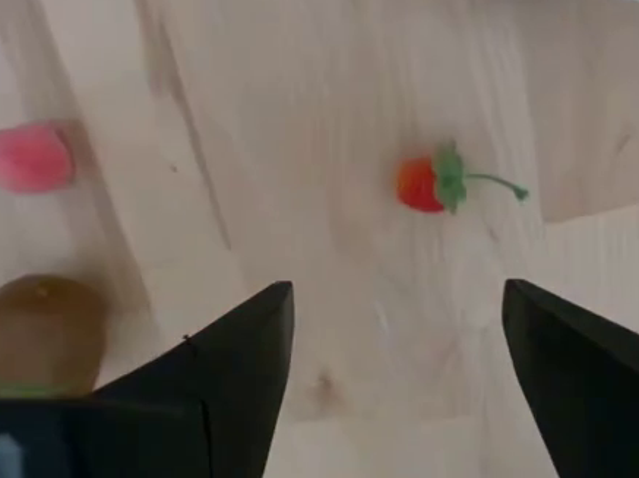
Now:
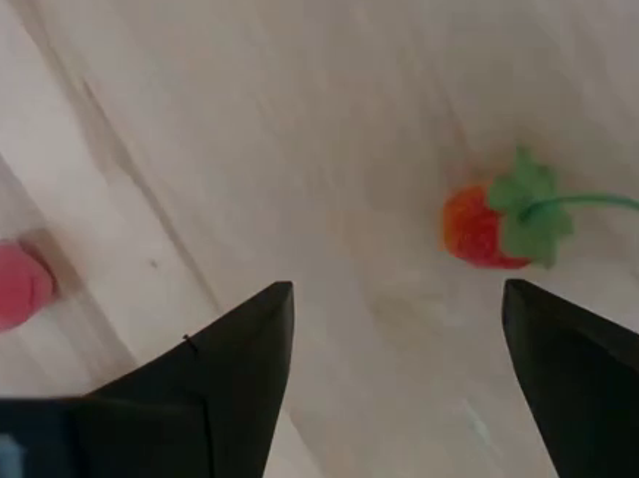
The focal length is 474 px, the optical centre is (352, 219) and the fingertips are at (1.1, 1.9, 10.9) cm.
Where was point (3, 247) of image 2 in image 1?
[42, 129]
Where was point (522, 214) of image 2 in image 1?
[445, 180]
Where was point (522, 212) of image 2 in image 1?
[445, 179]
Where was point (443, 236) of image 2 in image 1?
[396, 183]
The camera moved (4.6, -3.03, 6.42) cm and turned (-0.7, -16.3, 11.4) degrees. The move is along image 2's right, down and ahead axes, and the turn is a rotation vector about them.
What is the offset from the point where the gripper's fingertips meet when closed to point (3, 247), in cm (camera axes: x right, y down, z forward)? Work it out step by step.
Match in image 1: (42, 129)
Lens distortion: small
With the camera's turn undone = (42, 129) rotated by (0.7, 16.3, -11.4) degrees = (197, 178)
Disparity in x = 197 − 3 = 194 px
Pixels from centre = 197 − 352 = -155 px
Depth = (focal length × move right − pixels from centre × move ahead) ÷ disparity = (474 × 4.6 − (-155) × 6.42) ÷ 194 = (2180.4 − (-995.1)) ÷ 194 = 3175.5 ÷ 194 = 16.4 cm
Right of the camera = (x − centre x) × depth ÷ focal length = (3 − 352) × 16.4 ÷ 474 = -12.1 cm
Down from the camera = (y − centre y) × depth ÷ focal length = (247 − 219) × 16.4 ÷ 474 = 1.0 cm
From the fingertips = (right, down, depth) − fingertips = (-12.1, 1.0, 16.4) − (1.1, 1.9, 10.9) = (-13.2, -0.9, 5.5) cm
Between the fingers? no
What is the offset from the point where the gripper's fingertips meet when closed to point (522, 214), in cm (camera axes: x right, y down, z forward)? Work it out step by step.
Match in image 1: (445, 180)
Lens distortion: small
With the camera's turn undone = (445, 180) rotated by (0.7, 16.3, -11.4) degrees = (585, 136)
Disparity in y = 136 − 214 = -78 px
Pixels from centre = 136 − 219 = -83 px
Depth = (focal length × move down − pixels from centre × move ahead) ÷ disparity = (474 × (-3.03) − (-83) × 6.42) ÷ (-78) = (-1436.22 − (-532.86)) ÷ (-78) = -903.36 ÷ (-78) = 11.6 cm
Right of the camera = (x − centre x) × depth ÷ focal length = (522 − 352) × 11.6 ÷ 474 = 4.2 cm
Down from the camera = (y − centre y) × depth ÷ focal length = (214 − 219) × 11.6 ÷ 474 = -0.1 cm
From the fingertips = (right, down, depth) − fingertips = (4.2, -0.1, 11.6) − (1.1, 1.9, 10.9) = (3.1, -2.0, 0.7) cm
Between the fingers? maybe
